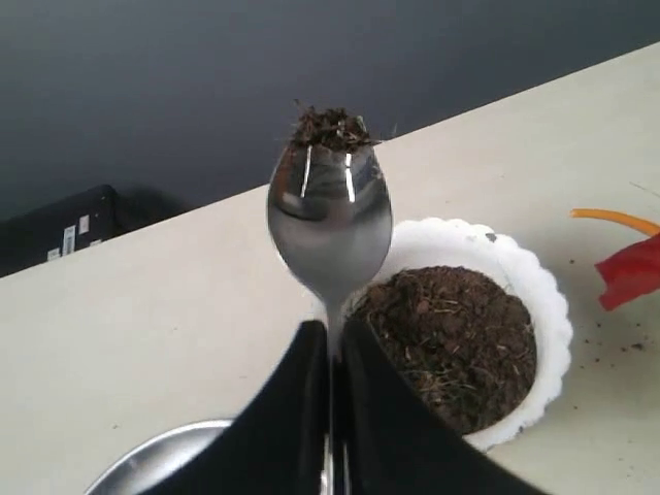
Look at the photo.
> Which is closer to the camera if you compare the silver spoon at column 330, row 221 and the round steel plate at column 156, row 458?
the silver spoon
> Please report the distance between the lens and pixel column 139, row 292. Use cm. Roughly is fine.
about 41 centimeters
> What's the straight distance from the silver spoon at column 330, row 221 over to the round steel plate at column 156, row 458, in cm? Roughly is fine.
about 27 centimeters
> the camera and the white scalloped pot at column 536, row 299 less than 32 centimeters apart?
yep
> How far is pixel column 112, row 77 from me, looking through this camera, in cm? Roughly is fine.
about 69 centimeters
